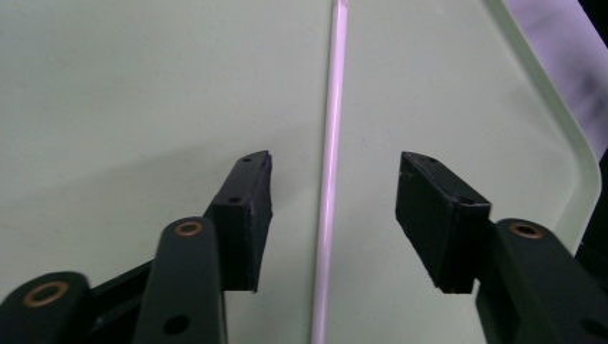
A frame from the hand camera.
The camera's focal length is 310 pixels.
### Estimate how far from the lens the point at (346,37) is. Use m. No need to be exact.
That's 0.17m.

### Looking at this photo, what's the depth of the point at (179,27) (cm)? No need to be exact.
Its depth is about 13cm.

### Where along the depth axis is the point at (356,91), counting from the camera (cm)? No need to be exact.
Close to 16cm.

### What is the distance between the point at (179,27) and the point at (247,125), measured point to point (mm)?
Just about 49mm.

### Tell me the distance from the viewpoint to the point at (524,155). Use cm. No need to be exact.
I'd estimate 23cm.

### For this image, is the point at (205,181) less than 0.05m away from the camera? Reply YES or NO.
NO

